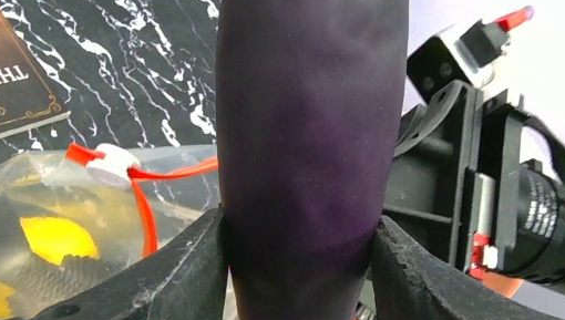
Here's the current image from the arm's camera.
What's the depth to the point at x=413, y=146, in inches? 8.8 inches
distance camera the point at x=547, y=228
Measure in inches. 8.8 inches
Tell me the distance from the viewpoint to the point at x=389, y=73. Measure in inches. 4.3 inches
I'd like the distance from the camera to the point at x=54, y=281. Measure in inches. 11.6 inches
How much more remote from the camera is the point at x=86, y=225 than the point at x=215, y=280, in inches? 7.5 inches
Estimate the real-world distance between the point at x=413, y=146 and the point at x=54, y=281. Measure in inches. 8.9 inches
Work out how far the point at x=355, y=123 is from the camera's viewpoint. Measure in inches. 4.3 inches
